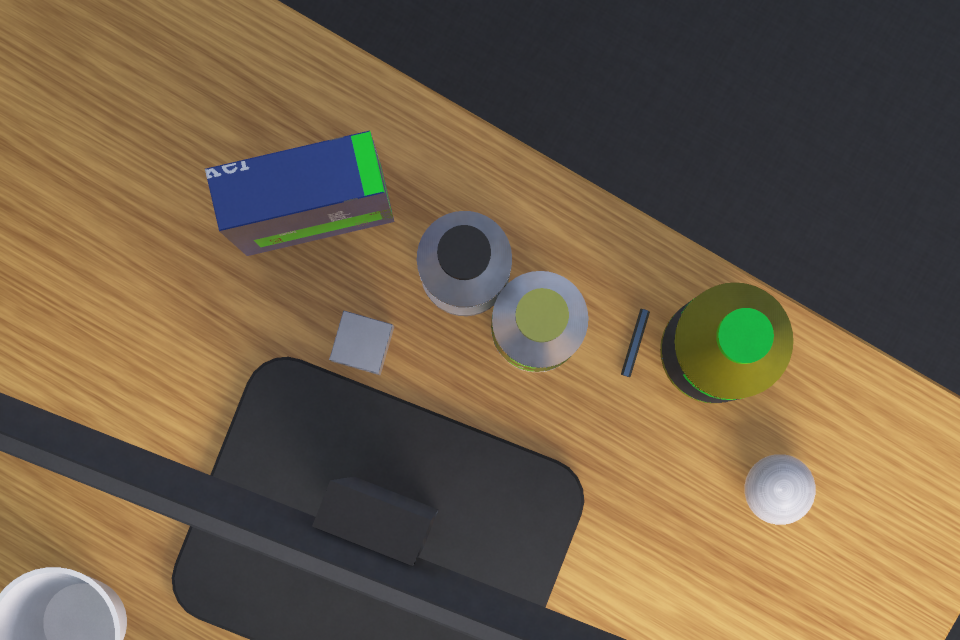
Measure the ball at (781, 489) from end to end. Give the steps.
True size ≈ 4.2 cm
Edges: (748, 473), (811, 504)
Apparent size = √((811 − 748)² + (504 − 473)²) = 70 px
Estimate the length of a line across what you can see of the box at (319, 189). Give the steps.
True size ≈ 9.5 cm
Edges: (215, 214), (383, 175)
Apparent size = √((383 − 215)² + (214 − 175)²) = 172 px
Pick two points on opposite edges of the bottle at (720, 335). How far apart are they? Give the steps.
True size ≈ 6.4 cm
Edges: (695, 297), (758, 392)
Apparent size = √((758 − 695)² + (392 − 297)²) = 114 px
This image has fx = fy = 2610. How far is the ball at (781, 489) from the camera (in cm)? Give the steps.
Distance from the camera = focal length × true size / apparent size = 2610 × 4.2 / 70 = 156.6 cm
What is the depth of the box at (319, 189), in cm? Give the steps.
Distance from the camera = focal length × true size / apparent size = 2610 × 9.5 / 172 = 144.2 cm
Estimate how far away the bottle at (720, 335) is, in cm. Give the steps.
Distance from the camera = focal length × true size / apparent size = 2610 × 6.4 / 114 = 146.5 cm
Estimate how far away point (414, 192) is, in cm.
161.0
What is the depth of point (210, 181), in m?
1.431
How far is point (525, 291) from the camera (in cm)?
148.7
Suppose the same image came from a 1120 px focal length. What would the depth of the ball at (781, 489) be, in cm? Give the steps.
Distance from the camera = focal length × true size / apparent size = 1120 × 4.2 / 70 = 67.2 cm
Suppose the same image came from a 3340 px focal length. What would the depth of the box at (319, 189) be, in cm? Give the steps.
Distance from the camera = focal length × true size / apparent size = 3340 × 9.5 / 172 = 184.5 cm
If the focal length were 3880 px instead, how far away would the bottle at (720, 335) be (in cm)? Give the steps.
Distance from the camera = focal length × true size / apparent size = 3880 × 6.4 / 114 = 217.8 cm
